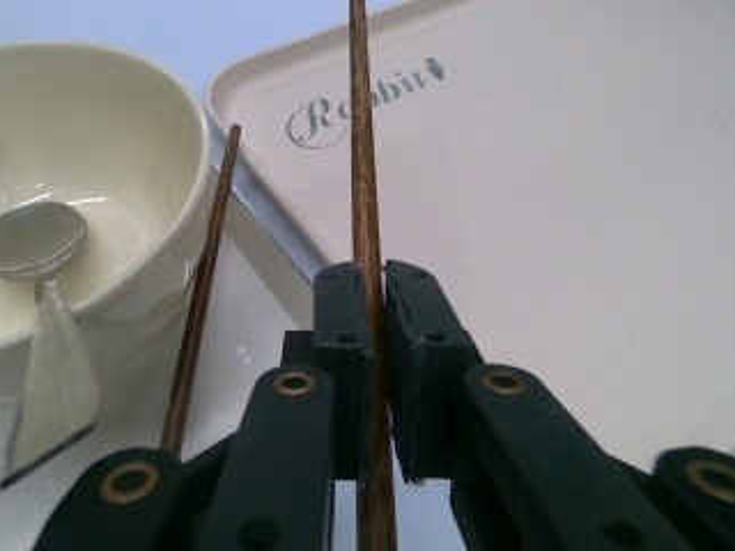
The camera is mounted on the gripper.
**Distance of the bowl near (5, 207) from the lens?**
6.7 in

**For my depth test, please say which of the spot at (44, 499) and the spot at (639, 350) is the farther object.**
the spot at (639, 350)

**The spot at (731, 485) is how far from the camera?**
2.2 in

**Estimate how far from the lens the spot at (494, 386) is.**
2.8 in

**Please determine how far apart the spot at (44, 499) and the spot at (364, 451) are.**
4.6 in

